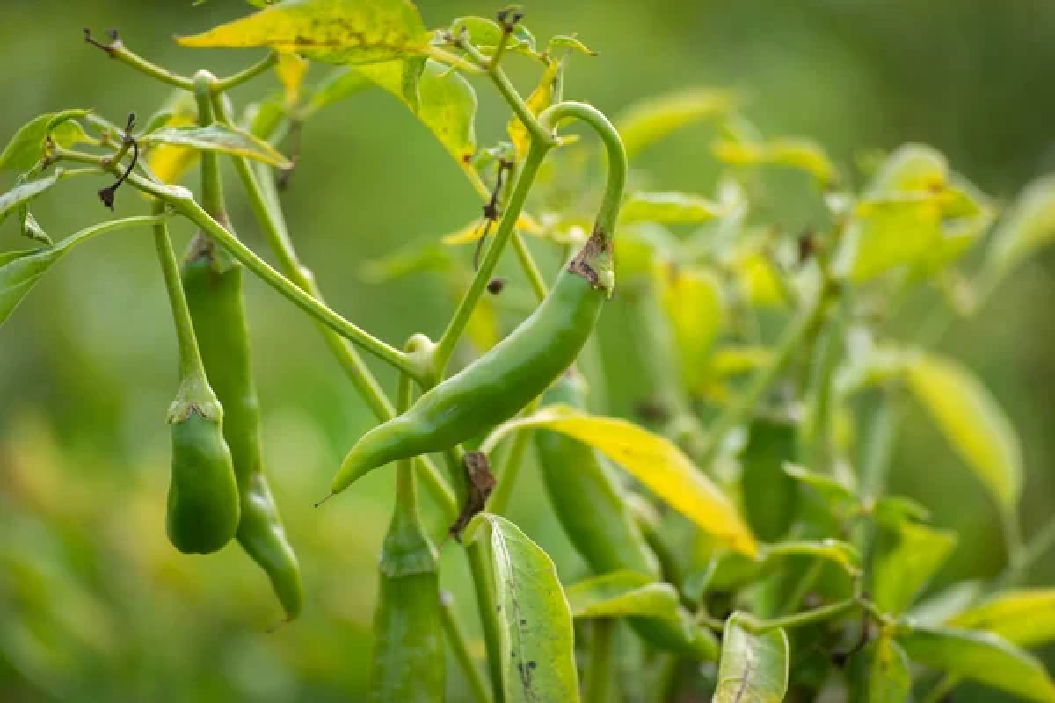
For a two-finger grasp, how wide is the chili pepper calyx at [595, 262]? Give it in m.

~0.008 m

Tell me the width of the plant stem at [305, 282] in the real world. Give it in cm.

~0.5 cm

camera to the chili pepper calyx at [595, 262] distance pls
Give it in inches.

~12.4 in

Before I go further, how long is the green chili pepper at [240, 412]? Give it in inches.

~3.0 in

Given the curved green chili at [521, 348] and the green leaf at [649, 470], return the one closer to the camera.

The curved green chili

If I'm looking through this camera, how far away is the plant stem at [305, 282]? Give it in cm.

~35.4 cm

